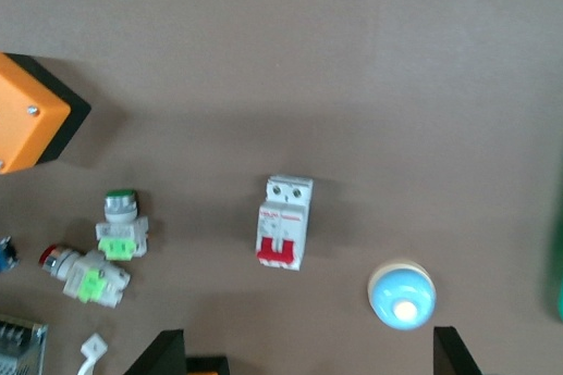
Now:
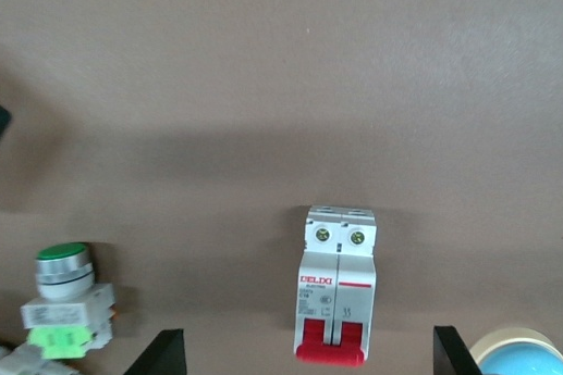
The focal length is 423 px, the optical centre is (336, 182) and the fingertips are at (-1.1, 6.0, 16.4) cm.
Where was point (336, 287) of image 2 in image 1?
[280, 219]
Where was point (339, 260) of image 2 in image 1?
[285, 205]
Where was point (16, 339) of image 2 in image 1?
[87, 248]
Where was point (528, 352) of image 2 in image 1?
[408, 274]
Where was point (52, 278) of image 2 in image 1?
[113, 210]
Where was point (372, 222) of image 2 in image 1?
[308, 185]
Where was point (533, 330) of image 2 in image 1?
[413, 262]
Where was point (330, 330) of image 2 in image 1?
[276, 244]
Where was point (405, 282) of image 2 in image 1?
[332, 226]
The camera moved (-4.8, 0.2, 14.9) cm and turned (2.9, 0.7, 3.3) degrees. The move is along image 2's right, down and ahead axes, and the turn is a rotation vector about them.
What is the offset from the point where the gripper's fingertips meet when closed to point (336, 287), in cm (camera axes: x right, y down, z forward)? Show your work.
Match in image 1: (280, 219)
Lens distortion: small
Without the rotation = (280, 219) rotated by (-2.9, -0.7, -3.3) degrees = (277, 244)
Parallax in x = 277 - 336 = -59 px
Pixels from centre = 277 - 336 = -59 px
Depth = (focal length · move right - pixels from centre · move ahead) / parallax = (423 · (-4.8) - (-59) · 14.9) / (-59) = (-2030.4 - (-879.1)) / (-59) = -1151.3 / (-59) = 19.5 cm
Right of the camera = (x - centre x) · depth / focal length = (336 - 336) · 19.5 / 423 = 0.0 cm
Down from the camera = (y - centre y) · depth / focal length = (287 - 182) · 19.5 / 423 = 4.8 cm
From the fingertips = (right, down, depth) - fingertips = (0.0, 4.8, 19.5) - (-1.1, 6.0, 16.4) = (1.1, -1.2, 3.1) cm
If I closed now, would that point be between the fingertips? no
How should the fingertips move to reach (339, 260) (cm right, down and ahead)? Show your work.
Match in image 1: (285, 205)
Lens distortion: small
Without the rotation = (285, 205) rotated by (-2.9, -0.7, -3.3) degrees = (282, 230)
Parallax in x = 282 - 339 = -57 px
Pixels from centre = 282 - 336 = -54 px
Depth = (focal length · move right - pixels from centre · move ahead) / parallax = (423 · (-4.8) - (-54) · 14.9) / (-57) = (-2030.4 - (-804.6)) / (-57) = -1225.8 / (-57) = 21.5 cm
Right of the camera = (x - centre x) · depth / focal length = (339 - 336) · 21.5 / 423 = 0.2 cm
Down from the camera = (y - centre y) · depth / focal length = (260 - 182) · 21.5 / 423 = 4.0 cm
From the fingertips = (right, down, depth) - fingertips = (0.2, 4.0, 21.5) - (-1.1, 6.0, 16.4) = (1.3, -2.0, 5.1) cm
If I closed now, would that point be between the fingertips? no
